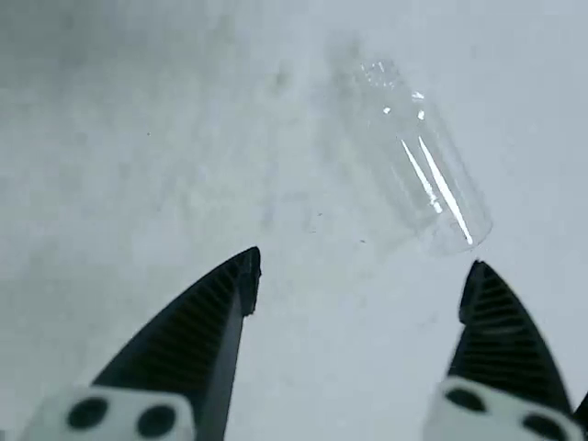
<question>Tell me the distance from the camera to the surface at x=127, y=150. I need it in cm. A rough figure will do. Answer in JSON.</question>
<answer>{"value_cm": 20}</answer>
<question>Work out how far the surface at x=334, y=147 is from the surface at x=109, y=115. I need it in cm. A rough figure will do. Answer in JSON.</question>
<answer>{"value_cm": 12}</answer>
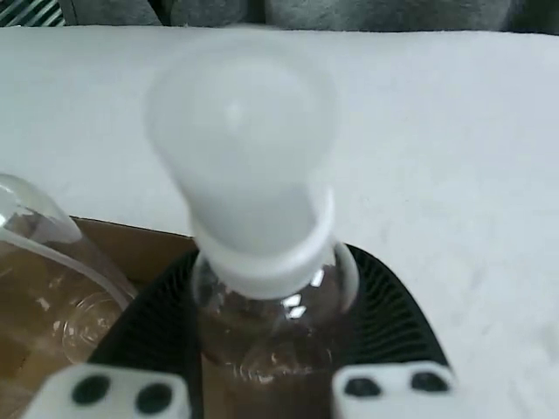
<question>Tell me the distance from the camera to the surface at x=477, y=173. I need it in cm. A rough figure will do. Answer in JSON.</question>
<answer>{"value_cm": 22}</answer>
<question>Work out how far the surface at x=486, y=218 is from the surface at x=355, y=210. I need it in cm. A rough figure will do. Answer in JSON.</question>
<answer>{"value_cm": 7}</answer>
